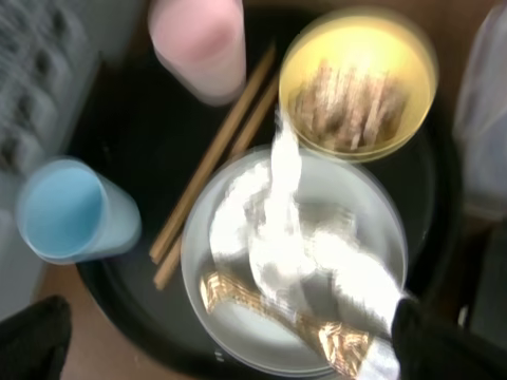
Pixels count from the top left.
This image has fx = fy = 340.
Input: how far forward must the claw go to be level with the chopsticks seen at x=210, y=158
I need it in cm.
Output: 25.0
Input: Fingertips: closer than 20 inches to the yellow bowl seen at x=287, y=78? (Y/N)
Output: Y
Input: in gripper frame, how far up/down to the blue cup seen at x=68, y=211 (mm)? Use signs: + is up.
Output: -72
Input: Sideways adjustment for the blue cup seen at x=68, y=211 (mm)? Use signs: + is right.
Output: -143
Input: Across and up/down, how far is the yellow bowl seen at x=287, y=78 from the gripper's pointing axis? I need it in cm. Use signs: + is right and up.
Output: (5.0, 3.4)
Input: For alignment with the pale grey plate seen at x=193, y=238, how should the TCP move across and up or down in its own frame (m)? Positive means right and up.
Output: (-0.035, -0.104)
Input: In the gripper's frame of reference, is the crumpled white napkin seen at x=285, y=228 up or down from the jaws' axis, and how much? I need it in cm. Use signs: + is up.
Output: -9.1
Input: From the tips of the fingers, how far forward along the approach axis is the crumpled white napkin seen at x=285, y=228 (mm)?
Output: 198
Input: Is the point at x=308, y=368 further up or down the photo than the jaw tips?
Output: down
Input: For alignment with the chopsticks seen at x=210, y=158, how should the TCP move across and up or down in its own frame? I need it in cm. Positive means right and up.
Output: (-2.0, -4.3)
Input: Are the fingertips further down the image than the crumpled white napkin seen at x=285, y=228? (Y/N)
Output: Y
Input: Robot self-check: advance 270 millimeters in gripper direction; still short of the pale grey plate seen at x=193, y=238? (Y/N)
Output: N
